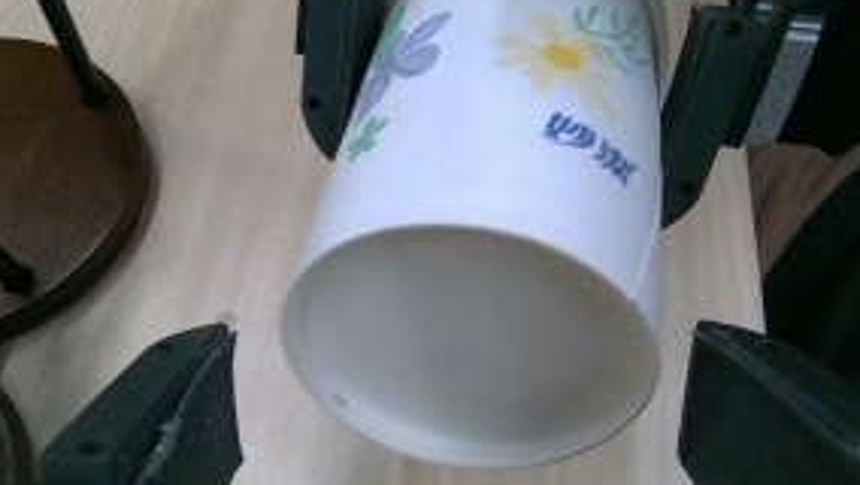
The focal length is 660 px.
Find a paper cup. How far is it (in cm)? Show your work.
Pixel: (470, 319)
Edge pixels: (321, 207), (657, 214)
Apparent size = √((657 − 321)² + (214 − 207)²) = 336 px
Physical size ≈ 4.8 cm
Depth = focal length × physical size ÷ apparent size = 660 × 4.8 ÷ 336 = 9.4 cm
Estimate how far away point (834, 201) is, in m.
0.282
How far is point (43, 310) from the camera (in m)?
0.176
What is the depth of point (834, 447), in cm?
6.8
